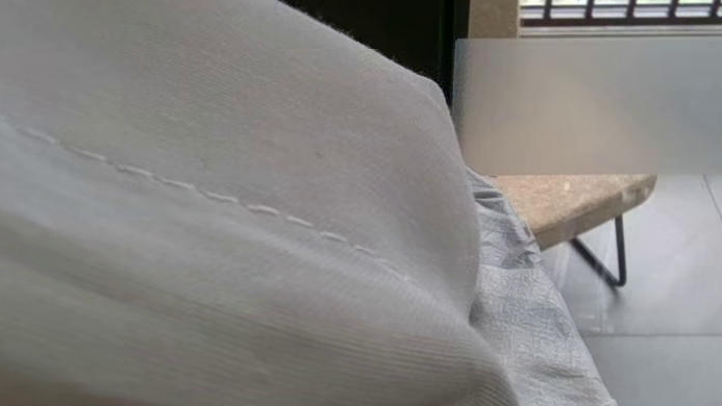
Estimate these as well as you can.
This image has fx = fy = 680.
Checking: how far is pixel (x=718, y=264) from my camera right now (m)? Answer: 1.63 meters or so.
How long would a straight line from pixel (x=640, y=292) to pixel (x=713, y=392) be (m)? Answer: My estimate is 0.28 meters.
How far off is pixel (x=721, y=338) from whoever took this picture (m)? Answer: The camera is 1.50 meters from pixel (x=721, y=338).
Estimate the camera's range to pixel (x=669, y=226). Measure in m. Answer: I'd say 1.72 meters.
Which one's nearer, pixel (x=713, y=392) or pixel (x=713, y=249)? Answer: I'd say pixel (x=713, y=392).
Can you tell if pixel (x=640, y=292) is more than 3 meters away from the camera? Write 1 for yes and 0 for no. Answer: 0
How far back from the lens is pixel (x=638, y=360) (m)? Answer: Looks like 1.48 meters.
